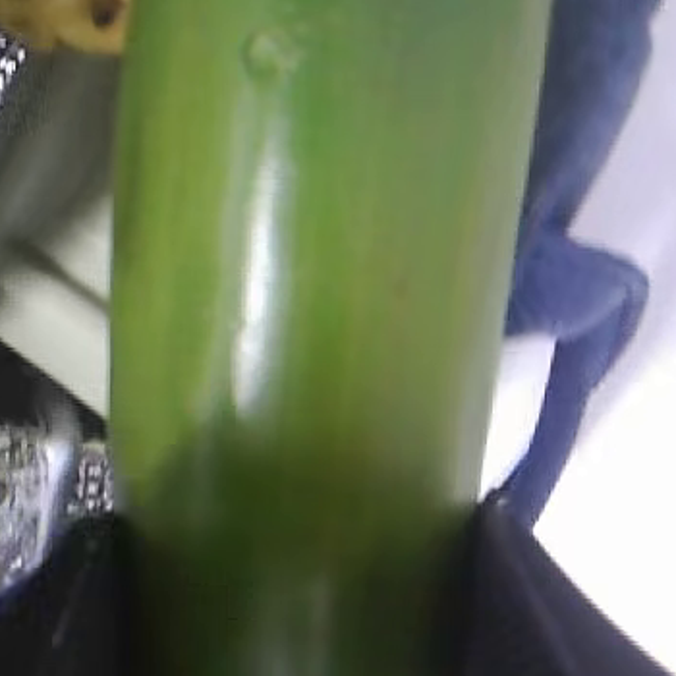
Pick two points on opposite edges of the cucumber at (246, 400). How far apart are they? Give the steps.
Physical size ~ 4.4 cm
Endpoints: (111, 385), (487, 428)
Size in the image = sqrt((487 - 111)**2 + (428 - 385)**2) = 378 px
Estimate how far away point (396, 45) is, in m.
0.091
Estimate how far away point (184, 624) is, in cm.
10.7
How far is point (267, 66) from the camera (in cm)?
9.1
